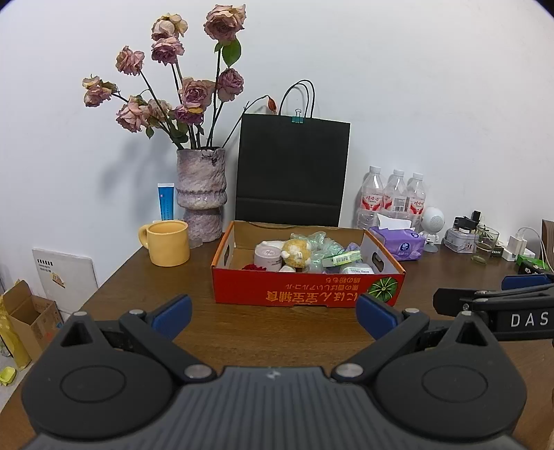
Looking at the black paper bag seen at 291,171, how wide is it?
25.1 centimetres

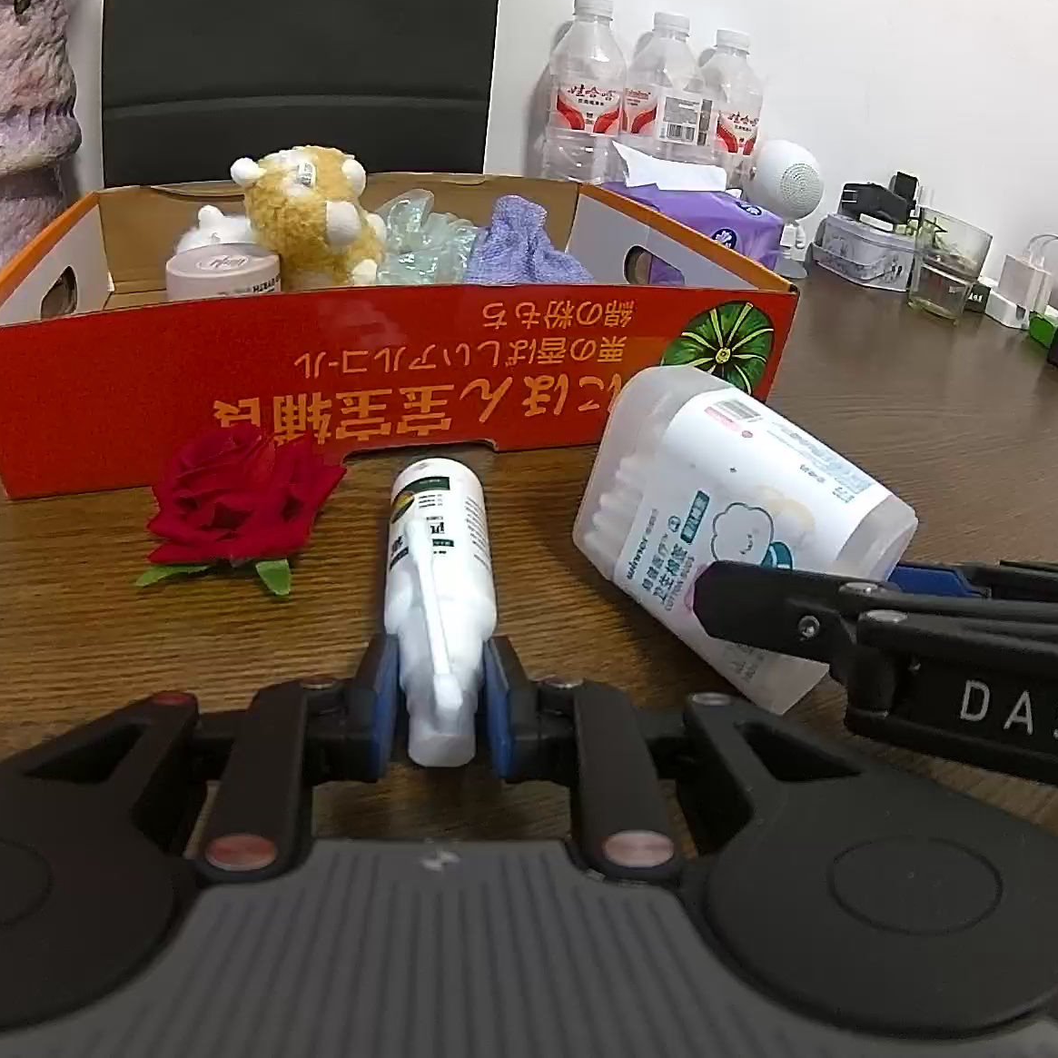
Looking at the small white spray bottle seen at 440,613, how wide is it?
2.6 centimetres

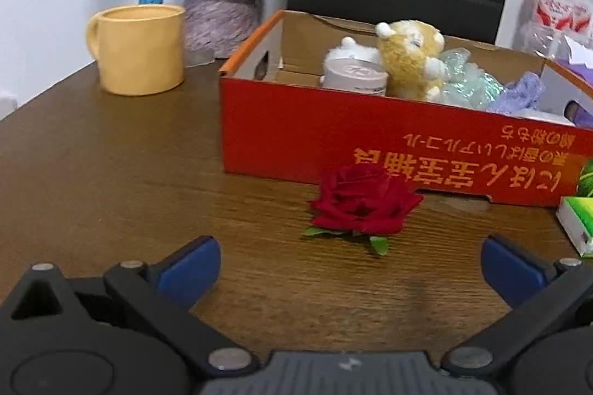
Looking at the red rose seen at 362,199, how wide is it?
5.6 centimetres

